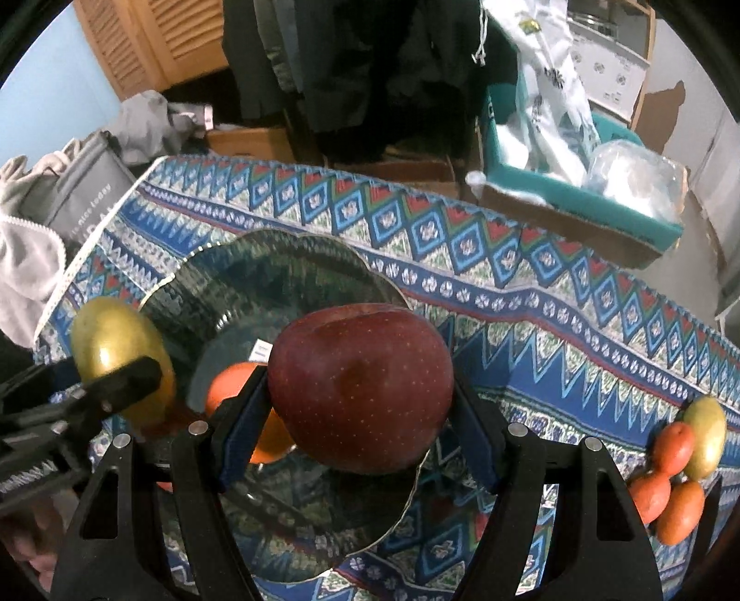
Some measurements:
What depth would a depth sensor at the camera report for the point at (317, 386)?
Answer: about 8.6 cm
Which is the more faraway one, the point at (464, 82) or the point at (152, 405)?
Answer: the point at (464, 82)
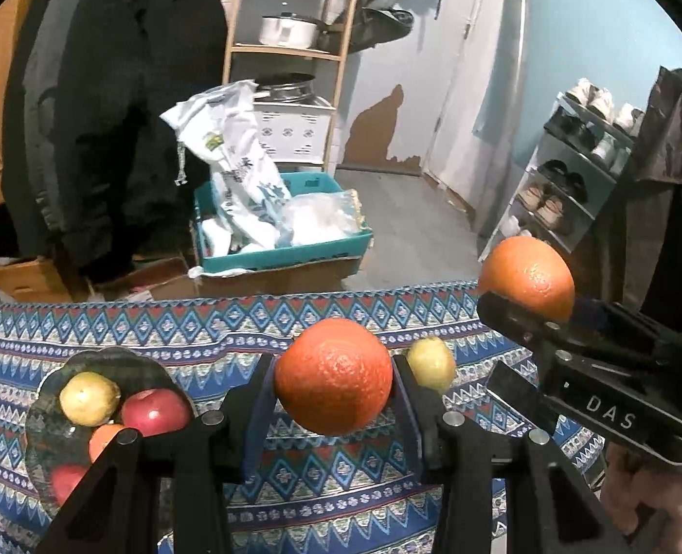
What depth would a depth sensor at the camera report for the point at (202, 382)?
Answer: about 31.7 cm
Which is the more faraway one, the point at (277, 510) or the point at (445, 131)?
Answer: the point at (445, 131)
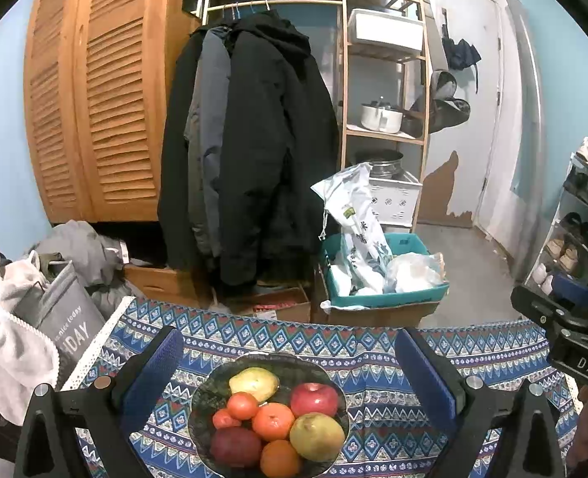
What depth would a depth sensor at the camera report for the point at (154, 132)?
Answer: about 60.0 cm
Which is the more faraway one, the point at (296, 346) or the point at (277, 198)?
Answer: the point at (277, 198)
